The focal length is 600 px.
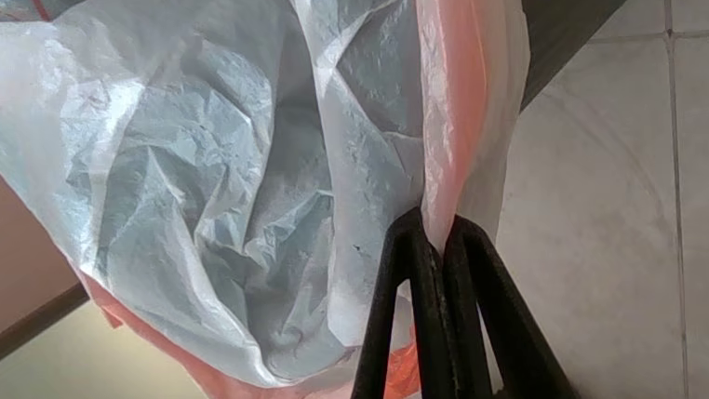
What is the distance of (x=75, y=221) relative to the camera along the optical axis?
0.768 feet

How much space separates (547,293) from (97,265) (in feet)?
1.19

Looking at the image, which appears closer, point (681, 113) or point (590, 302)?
point (681, 113)

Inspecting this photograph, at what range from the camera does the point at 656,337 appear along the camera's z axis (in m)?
0.43

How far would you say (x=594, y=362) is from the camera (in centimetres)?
48.5

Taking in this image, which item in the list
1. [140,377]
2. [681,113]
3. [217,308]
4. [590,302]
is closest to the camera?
[217,308]

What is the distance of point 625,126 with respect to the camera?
371 millimetres

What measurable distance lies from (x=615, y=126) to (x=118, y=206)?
29.8 centimetres

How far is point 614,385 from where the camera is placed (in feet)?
1.59

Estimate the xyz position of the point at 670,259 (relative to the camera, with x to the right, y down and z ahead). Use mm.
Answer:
(216, 41, 393)

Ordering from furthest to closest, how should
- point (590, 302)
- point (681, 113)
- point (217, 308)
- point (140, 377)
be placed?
point (140, 377) → point (590, 302) → point (681, 113) → point (217, 308)

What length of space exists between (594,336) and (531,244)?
0.09 metres

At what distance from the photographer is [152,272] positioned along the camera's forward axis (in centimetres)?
22.5

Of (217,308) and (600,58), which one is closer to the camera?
(217,308)

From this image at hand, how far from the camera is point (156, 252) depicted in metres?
0.22

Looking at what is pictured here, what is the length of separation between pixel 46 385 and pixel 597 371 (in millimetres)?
837

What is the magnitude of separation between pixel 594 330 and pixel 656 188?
14.6cm

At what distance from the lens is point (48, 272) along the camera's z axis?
693 mm

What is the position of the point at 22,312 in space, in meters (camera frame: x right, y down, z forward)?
(-0.369, 0.127, 0.675)

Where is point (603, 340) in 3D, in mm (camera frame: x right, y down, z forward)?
(203, 115, 467)

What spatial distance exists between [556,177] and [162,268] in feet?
0.97

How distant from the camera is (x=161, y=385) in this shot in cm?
105.8

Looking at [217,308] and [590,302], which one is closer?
[217,308]
